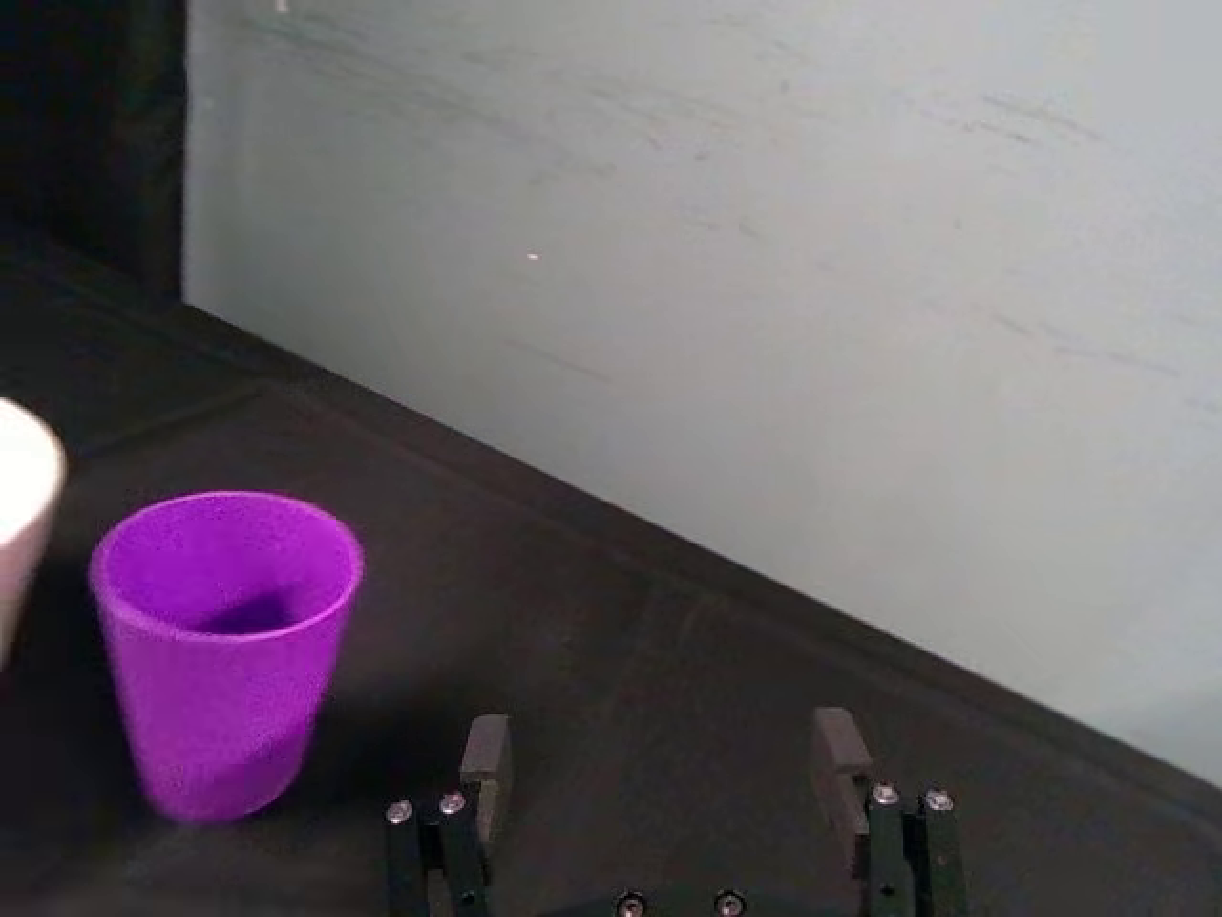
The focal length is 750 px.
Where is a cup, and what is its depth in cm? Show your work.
Position in the image: (222, 587)
Edge pixels: (209, 494), (279, 793)
Span in pixels = √((279 − 209)² + (793 − 494)²) = 307 px
Actual span ≈ 9.3 cm
Distance = focal length × actual span / span in pixels = 750 × 9.3 / 307 = 22.7 cm
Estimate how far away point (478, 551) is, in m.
0.373
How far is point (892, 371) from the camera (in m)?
0.654
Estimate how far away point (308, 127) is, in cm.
76.7
